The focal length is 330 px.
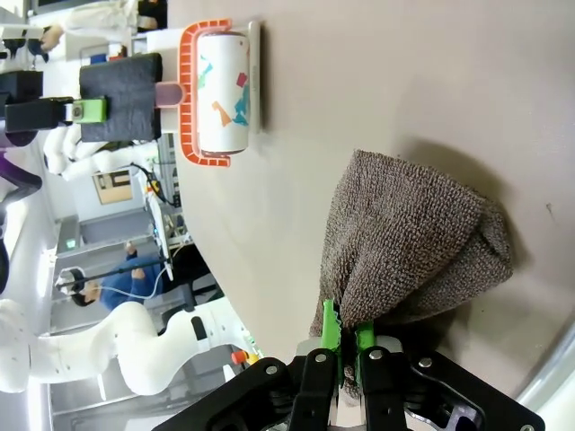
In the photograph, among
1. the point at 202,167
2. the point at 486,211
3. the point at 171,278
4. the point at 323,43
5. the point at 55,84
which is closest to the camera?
the point at 486,211

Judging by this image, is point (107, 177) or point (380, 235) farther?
point (107, 177)

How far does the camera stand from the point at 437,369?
3.35 inches

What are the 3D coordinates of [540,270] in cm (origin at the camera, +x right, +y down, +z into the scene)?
(10.7, 1.9, 10.6)

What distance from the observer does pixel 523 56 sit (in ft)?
0.296

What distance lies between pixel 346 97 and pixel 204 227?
477 millimetres

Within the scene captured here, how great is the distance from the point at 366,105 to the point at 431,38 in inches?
2.34

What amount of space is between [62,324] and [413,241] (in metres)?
4.225

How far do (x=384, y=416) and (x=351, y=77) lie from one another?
179mm

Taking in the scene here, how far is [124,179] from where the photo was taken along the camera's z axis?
100.80 inches

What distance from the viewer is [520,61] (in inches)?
3.63

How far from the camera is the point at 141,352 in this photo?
61.0 centimetres

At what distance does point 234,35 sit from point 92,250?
4781 mm

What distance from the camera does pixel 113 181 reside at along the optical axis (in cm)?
253.2

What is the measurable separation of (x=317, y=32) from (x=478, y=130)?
0.133m

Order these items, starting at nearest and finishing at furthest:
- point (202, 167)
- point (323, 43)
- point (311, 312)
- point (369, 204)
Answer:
point (369, 204) → point (323, 43) → point (311, 312) → point (202, 167)

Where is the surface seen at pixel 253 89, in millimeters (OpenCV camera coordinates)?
(-26, -122, 276)

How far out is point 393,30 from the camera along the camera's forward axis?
0.144 metres

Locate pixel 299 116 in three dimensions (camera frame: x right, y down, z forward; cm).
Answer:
(1.3, -8.4, 24.3)

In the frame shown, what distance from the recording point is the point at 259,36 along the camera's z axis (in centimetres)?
26.1

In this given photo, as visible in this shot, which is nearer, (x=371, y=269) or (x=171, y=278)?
(x=371, y=269)

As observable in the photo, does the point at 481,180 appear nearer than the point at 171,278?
Yes

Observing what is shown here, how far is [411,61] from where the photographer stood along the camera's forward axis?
0.141 m
